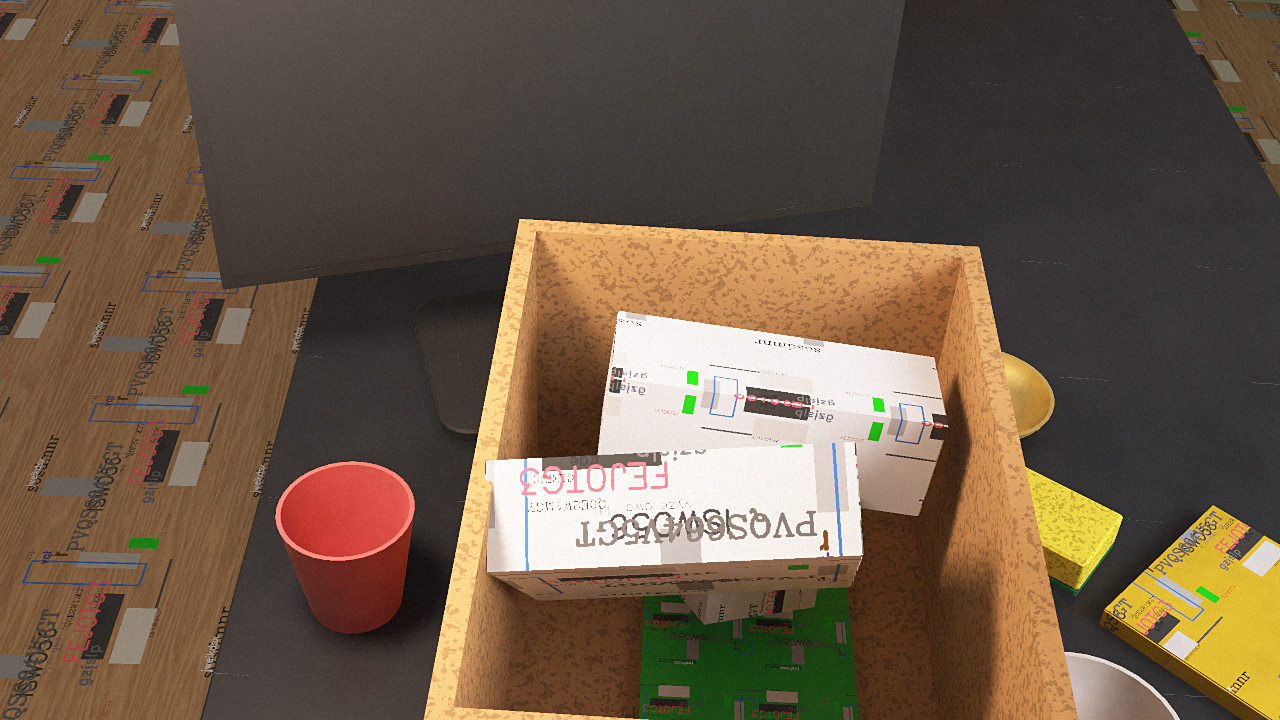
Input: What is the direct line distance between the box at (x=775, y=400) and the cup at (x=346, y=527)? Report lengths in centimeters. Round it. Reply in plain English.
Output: Around 32 cm, point to point.
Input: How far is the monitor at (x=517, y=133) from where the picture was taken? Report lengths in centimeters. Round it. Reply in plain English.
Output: The camera is 107 cm from the monitor at (x=517, y=133).
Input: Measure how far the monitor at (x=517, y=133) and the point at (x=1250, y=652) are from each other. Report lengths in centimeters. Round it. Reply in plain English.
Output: 61 cm or so.
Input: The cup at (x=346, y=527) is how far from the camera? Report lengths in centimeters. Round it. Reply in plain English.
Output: Somewhere near 102 cm.
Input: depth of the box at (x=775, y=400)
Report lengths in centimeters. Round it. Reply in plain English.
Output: Roughly 89 cm.
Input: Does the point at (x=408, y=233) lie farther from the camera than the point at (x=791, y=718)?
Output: Yes
